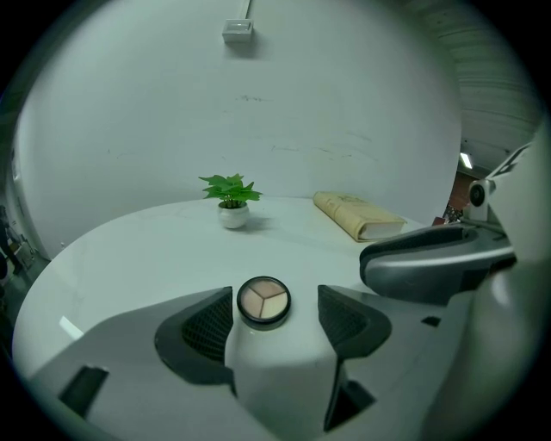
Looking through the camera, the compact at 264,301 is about 10.6 cm away.
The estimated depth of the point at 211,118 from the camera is 31.3 cm.
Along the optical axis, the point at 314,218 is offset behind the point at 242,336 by 23.0 cm.
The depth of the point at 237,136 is 35.3 cm.
